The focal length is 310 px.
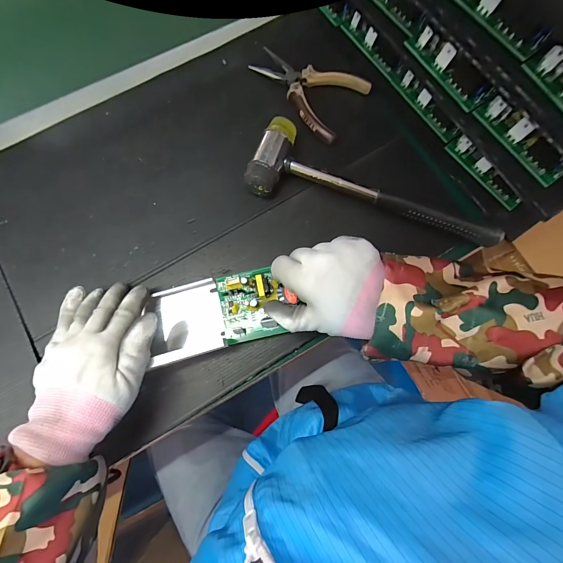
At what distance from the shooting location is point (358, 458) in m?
0.21

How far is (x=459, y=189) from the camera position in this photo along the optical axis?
381 millimetres

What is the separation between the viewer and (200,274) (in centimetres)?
35.7

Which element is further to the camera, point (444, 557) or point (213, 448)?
point (213, 448)

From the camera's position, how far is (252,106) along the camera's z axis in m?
0.40

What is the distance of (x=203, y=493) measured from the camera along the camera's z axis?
47.4 cm

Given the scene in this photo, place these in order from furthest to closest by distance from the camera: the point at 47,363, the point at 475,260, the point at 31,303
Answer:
the point at 475,260 → the point at 31,303 → the point at 47,363

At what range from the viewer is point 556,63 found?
0.27 metres

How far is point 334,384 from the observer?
0.51 metres

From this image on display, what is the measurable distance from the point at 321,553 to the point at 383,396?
297 millimetres

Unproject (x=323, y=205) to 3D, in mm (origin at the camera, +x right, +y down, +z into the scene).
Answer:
(51, -93, 377)

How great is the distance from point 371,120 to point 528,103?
0.538ft

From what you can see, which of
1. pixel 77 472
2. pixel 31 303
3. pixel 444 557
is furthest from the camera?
pixel 31 303

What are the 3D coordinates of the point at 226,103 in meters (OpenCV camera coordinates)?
(-0.070, -0.228, 0.400)

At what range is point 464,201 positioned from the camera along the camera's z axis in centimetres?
38.1

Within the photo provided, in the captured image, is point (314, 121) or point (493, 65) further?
point (314, 121)

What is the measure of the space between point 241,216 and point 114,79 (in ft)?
0.87

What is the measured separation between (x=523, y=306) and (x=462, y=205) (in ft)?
0.62

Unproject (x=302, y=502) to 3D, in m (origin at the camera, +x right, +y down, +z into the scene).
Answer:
(0.013, 0.139, 0.197)

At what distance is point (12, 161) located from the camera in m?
0.38

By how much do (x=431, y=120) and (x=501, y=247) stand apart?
22.9cm

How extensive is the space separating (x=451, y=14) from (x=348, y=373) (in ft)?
1.52

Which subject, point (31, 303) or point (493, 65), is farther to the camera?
point (31, 303)
